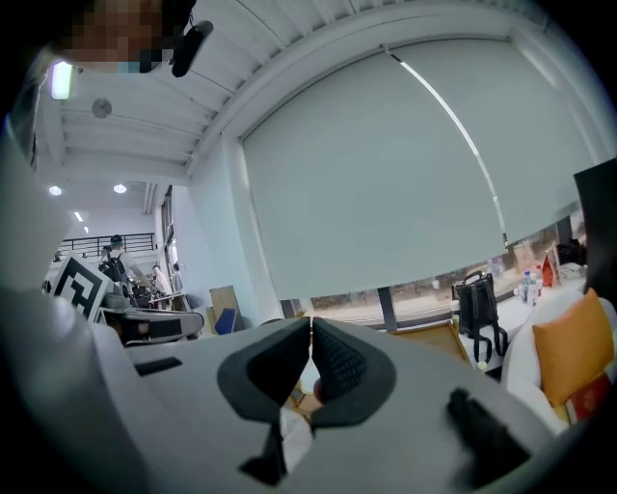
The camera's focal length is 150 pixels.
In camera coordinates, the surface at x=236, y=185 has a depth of 125.5 centimetres.
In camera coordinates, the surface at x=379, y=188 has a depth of 80.2 centimetres.
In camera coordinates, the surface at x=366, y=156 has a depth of 81.2 centimetres.
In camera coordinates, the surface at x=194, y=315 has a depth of 15.5 centimetres.
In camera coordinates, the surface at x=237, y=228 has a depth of 117.5 centimetres.
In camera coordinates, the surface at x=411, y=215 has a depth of 73.1 centimetres.
